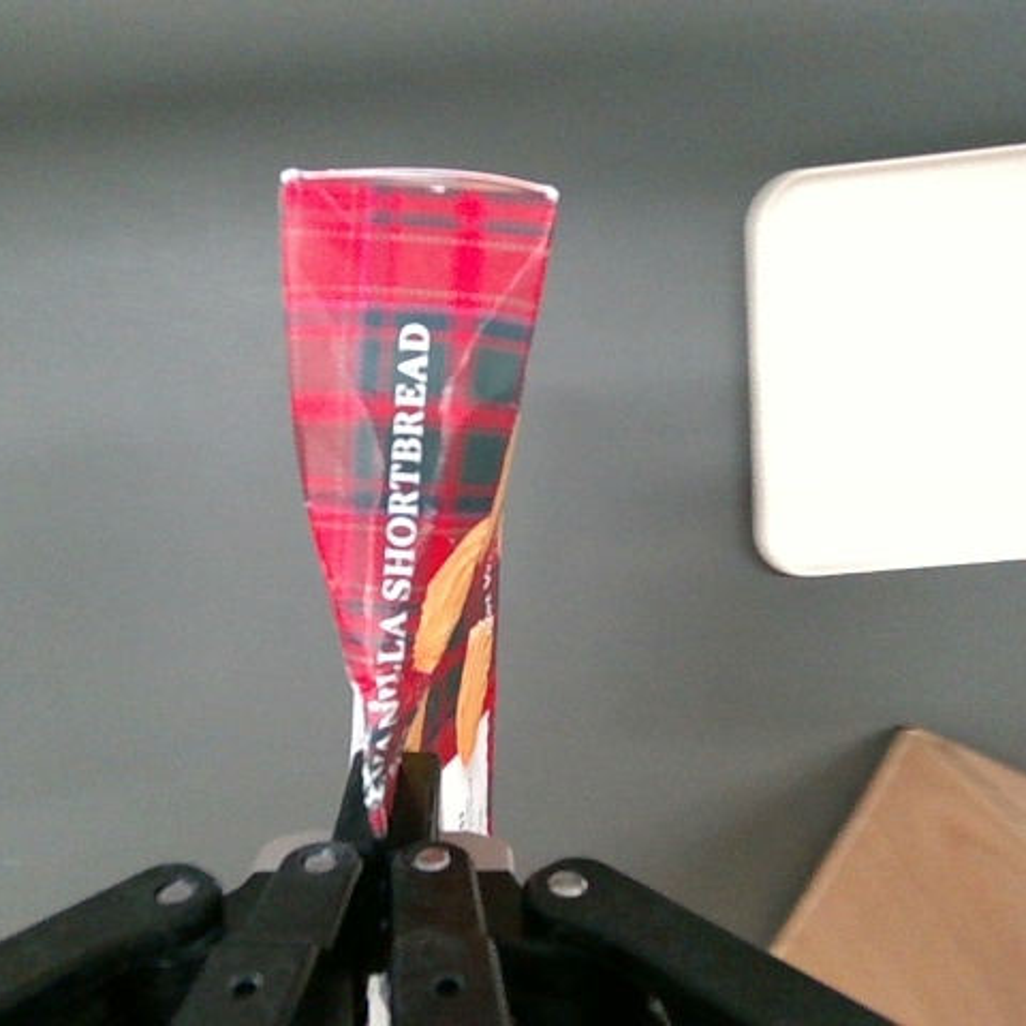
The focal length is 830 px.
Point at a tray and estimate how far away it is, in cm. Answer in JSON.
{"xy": [947, 353], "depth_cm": 53.6}
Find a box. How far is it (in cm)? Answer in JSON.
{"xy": [413, 460], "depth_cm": 12.0}
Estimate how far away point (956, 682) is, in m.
0.59
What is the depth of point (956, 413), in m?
0.54
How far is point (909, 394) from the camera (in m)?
0.54
